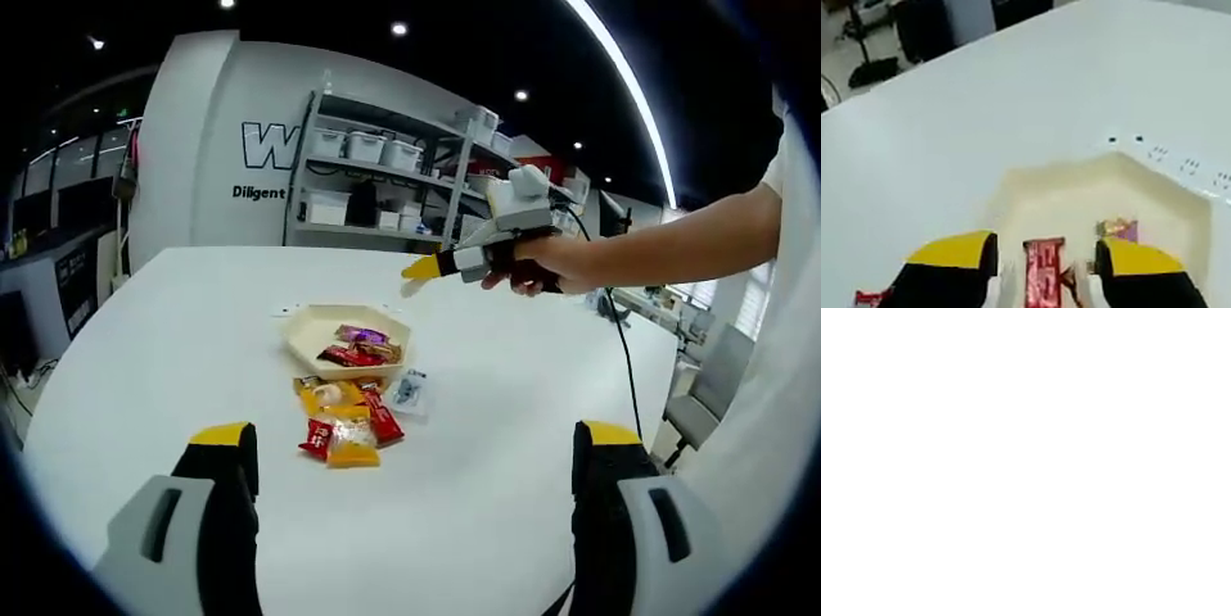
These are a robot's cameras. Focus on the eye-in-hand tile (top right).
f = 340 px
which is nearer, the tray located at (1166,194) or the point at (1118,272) the point at (1118,272)
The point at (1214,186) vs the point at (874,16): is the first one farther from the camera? nope
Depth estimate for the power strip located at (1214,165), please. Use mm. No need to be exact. 338mm
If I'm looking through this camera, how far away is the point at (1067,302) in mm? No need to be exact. 251mm
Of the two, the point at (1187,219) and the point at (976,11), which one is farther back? the point at (976,11)
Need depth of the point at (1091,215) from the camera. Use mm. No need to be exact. 318mm
